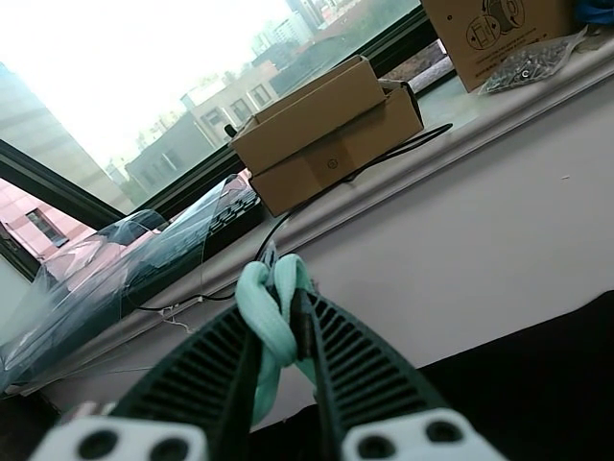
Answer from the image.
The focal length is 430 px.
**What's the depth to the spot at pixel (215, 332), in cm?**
10.9

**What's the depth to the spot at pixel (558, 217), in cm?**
45.7

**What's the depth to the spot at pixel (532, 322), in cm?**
51.7

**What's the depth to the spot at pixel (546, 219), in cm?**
46.0

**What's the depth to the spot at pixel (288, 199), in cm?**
48.0

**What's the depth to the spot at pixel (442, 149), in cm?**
43.9

